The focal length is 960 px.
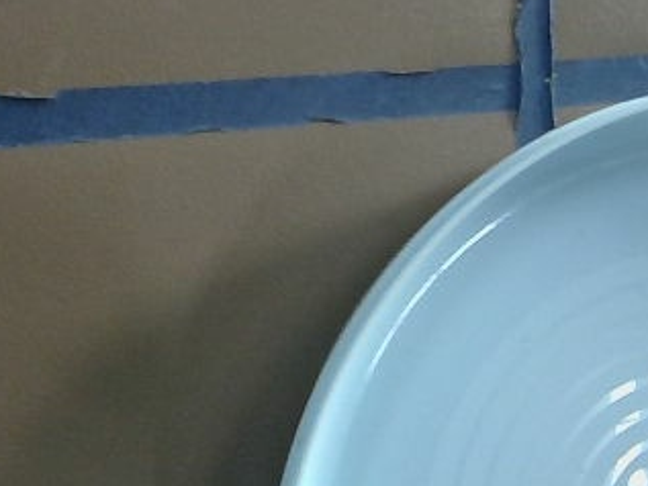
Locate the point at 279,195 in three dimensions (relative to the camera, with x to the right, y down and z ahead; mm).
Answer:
(-9, -9, 185)

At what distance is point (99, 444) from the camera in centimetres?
18.0

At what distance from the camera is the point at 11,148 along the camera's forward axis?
16.8cm

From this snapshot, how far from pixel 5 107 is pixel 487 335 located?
0.335 ft

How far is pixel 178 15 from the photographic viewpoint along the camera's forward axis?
0.570 feet

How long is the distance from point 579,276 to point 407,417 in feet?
0.149

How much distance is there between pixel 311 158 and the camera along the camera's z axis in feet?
0.609

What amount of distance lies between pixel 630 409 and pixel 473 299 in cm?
4.6

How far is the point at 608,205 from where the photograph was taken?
195 millimetres

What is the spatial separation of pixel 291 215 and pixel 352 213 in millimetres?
13

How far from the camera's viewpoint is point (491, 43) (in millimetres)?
194

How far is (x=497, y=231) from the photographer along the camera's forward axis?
0.623 feet

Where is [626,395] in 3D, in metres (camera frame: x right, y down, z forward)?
(0.064, 0.032, 0.208)

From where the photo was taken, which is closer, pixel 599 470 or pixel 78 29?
pixel 78 29

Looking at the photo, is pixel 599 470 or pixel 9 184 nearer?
pixel 9 184

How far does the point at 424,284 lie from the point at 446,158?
0.087ft

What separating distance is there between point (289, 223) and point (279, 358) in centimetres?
2.6

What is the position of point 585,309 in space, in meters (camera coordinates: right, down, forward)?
(0.054, 0.014, 0.201)

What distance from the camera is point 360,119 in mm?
188

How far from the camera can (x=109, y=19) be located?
0.170 meters
